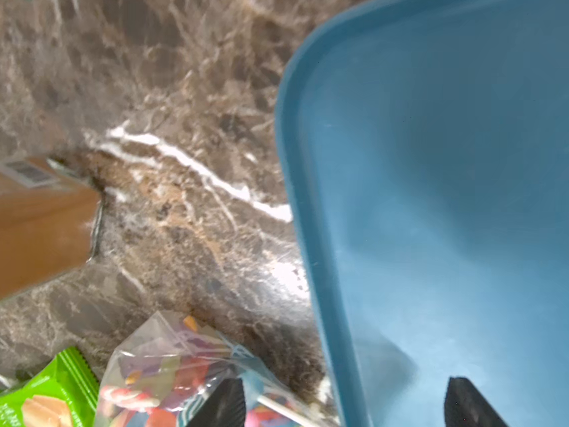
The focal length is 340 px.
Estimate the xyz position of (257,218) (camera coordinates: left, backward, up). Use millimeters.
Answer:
(10, -153, -2)

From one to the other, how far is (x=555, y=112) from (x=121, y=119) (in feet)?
0.58

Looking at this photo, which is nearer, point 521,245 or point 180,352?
point 521,245

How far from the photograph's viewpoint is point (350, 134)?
129mm

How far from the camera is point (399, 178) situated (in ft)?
0.41

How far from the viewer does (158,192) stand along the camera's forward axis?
0.554 ft

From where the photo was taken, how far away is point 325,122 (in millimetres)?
131

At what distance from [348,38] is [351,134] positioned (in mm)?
32

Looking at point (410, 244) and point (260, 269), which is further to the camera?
point (260, 269)

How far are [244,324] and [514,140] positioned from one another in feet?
0.46

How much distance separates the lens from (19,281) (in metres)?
0.15

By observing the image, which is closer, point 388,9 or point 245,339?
point 388,9

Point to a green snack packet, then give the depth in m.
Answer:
(37, 407), 0.218 m

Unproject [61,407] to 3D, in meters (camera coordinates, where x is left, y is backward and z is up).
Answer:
(0.121, -0.214, -0.101)

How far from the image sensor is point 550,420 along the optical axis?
12.5 centimetres

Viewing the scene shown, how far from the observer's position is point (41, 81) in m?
0.18

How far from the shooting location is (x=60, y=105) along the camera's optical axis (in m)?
0.18

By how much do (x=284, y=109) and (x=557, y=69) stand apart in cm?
9.6
